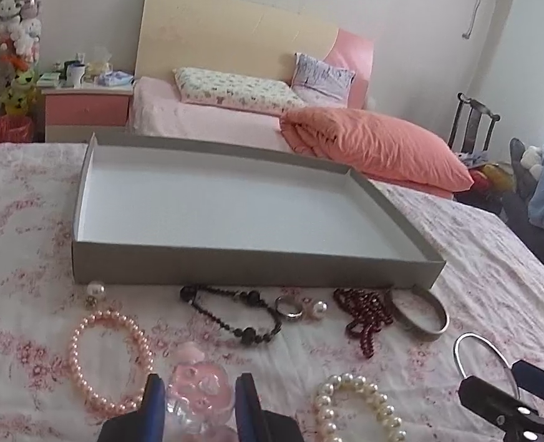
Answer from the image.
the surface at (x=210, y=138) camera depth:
142 cm
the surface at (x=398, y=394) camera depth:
23 cm
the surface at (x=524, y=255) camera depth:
59 cm
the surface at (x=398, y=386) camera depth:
24 cm
